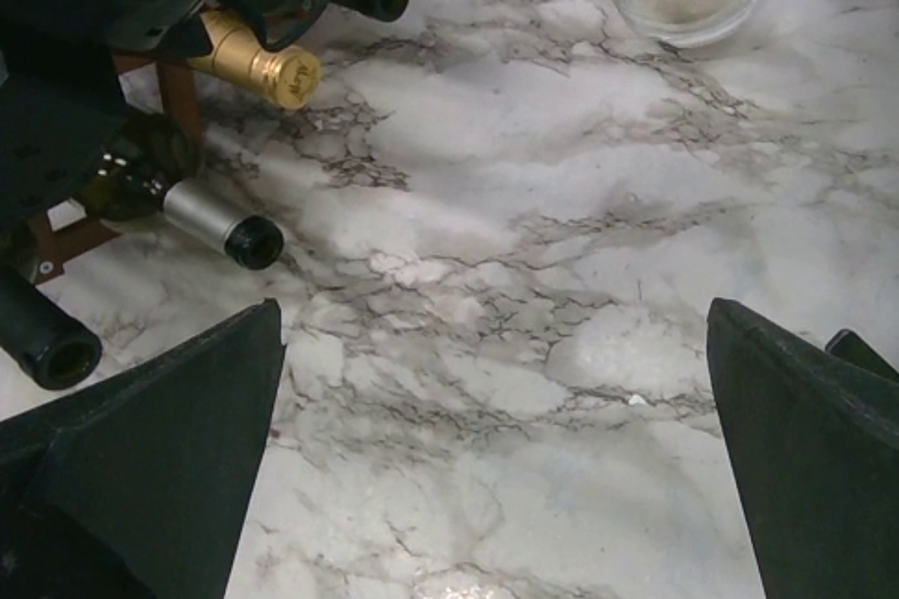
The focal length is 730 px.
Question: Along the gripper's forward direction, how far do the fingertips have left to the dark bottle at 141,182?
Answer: 20cm ahead.

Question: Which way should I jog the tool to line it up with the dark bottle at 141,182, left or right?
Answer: Looks like left.

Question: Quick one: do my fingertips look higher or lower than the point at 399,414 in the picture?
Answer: In the picture, the fingertips appear higher than the point at 399,414.

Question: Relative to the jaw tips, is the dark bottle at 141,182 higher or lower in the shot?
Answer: In the shot, the dark bottle at 141,182 appears higher than the jaw tips.

